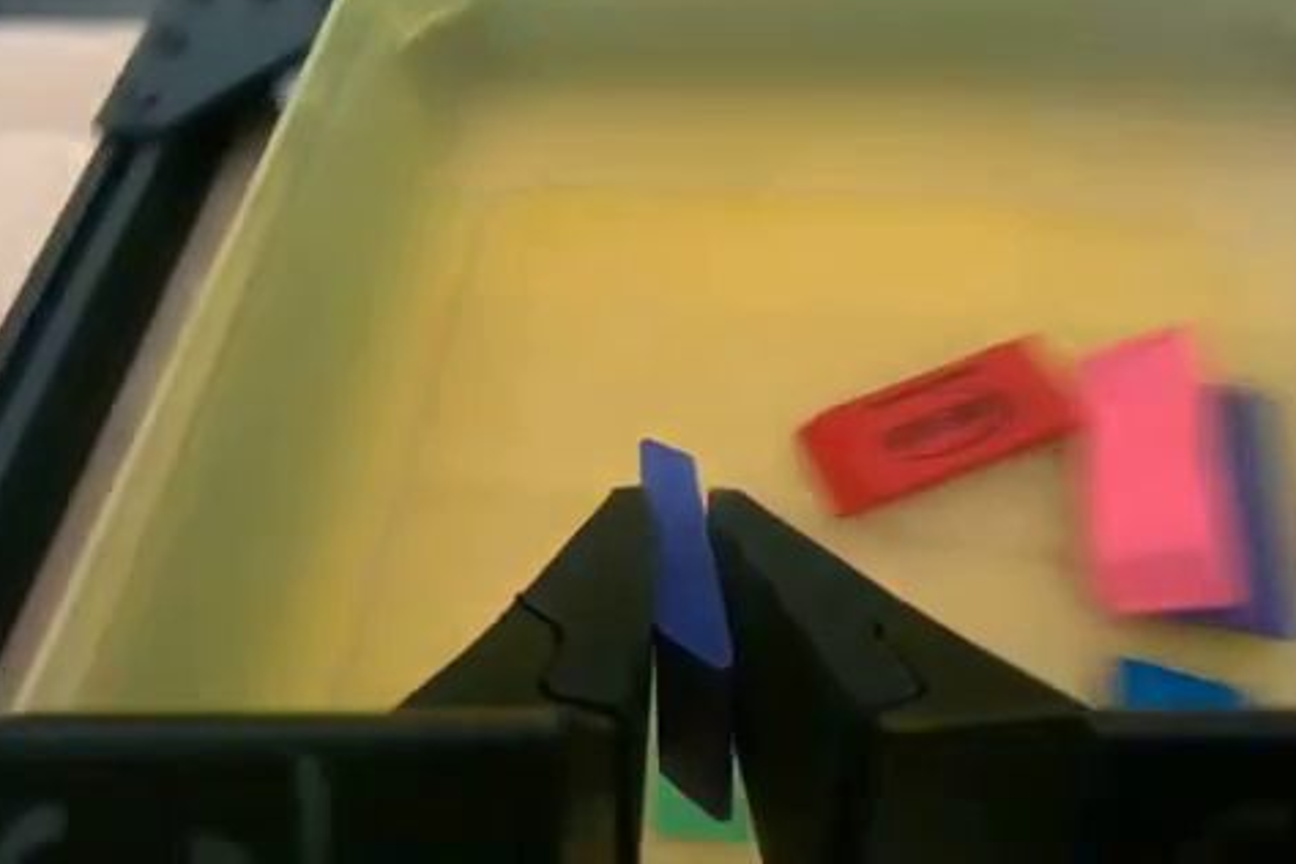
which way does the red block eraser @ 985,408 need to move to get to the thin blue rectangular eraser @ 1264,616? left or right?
right
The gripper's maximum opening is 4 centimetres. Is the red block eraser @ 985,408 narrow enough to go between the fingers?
yes
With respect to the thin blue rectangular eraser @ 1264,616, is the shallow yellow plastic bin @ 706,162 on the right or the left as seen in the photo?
left
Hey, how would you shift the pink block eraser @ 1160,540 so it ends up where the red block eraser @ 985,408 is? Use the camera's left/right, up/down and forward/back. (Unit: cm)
left: 2.3 centimetres, up: 2.2 centimetres, forward: 1.9 centimetres
